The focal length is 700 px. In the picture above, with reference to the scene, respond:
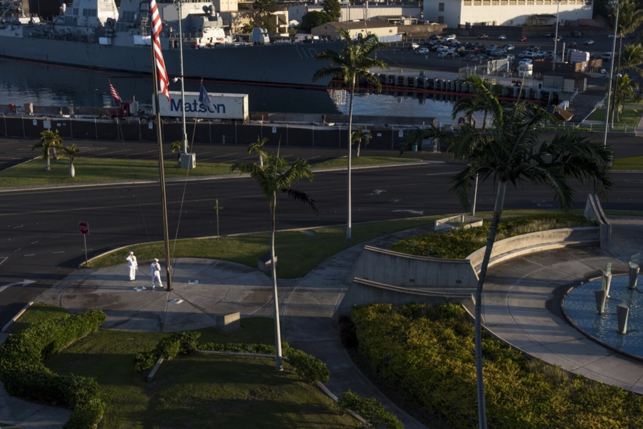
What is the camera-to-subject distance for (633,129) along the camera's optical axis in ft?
217

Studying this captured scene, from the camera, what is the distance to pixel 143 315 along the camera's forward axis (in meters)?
26.6

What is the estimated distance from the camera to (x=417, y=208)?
137 ft

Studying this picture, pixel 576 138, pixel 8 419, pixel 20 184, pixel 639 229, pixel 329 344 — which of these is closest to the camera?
pixel 576 138

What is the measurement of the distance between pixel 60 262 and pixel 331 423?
19.0 meters

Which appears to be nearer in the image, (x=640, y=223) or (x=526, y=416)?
(x=526, y=416)

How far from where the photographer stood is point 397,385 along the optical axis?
2089cm

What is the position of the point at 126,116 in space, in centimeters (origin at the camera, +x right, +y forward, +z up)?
(-1998, 7138, 1007)

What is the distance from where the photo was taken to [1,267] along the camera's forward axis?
31625 mm

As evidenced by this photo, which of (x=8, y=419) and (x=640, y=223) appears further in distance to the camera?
(x=640, y=223)

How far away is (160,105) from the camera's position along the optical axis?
71062mm

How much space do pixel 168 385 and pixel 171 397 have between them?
0.79 metres

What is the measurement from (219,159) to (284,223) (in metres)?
18.7

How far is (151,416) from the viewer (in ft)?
61.3

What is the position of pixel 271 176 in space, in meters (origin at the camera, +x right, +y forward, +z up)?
(-1.43, 19.91, 1.10)

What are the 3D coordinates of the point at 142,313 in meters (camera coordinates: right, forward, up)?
(-6.87, 26.77, -3.83)

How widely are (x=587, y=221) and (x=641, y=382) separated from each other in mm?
15034

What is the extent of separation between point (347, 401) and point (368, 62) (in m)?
19.6

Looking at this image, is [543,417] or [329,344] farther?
[329,344]

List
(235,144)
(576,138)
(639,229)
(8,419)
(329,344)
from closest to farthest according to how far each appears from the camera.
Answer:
1. (576,138)
2. (8,419)
3. (329,344)
4. (639,229)
5. (235,144)

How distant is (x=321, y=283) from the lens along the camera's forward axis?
29.9 meters

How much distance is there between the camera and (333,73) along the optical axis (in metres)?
34.8

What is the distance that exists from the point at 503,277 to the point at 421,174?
23039 mm
